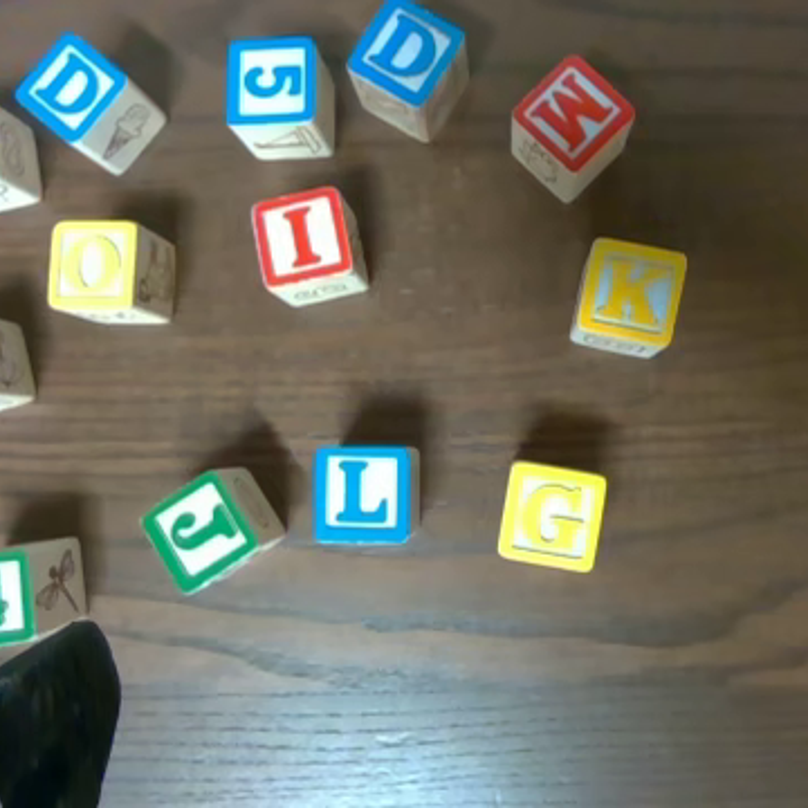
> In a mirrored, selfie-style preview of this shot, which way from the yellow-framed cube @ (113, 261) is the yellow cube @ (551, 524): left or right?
Left
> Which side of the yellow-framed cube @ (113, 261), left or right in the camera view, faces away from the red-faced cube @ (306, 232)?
Left
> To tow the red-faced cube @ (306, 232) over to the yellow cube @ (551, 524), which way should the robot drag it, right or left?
Right
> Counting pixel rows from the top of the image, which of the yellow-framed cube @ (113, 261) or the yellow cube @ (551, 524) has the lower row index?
The yellow-framed cube
